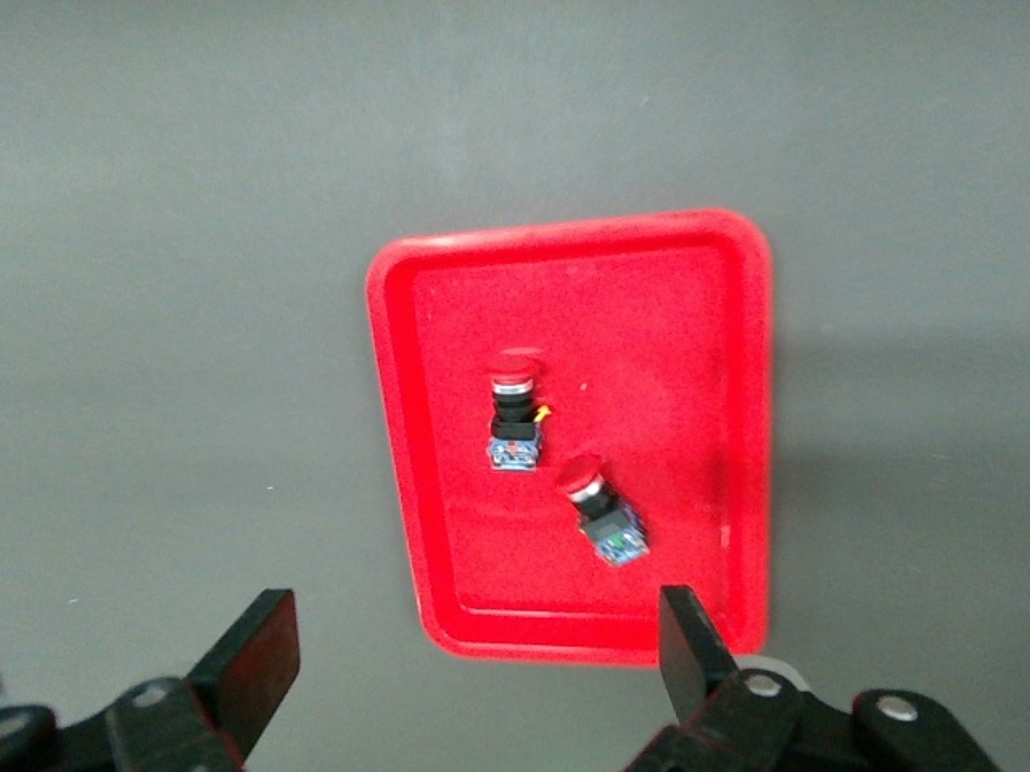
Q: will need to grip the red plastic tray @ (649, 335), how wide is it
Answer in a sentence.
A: Side to side, the width of the red plastic tray @ (649, 335) is about 26.8 cm.
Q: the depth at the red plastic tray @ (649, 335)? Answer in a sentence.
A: In this image, the depth of the red plastic tray @ (649, 335) is roughly 43.3 cm.
